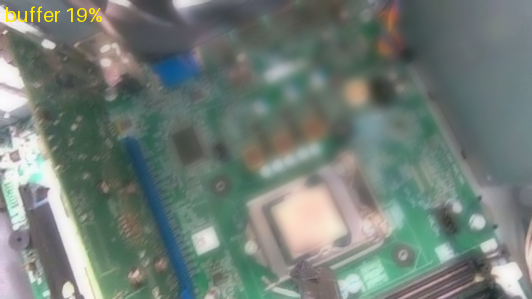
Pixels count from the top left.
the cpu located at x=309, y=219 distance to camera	8 inches.
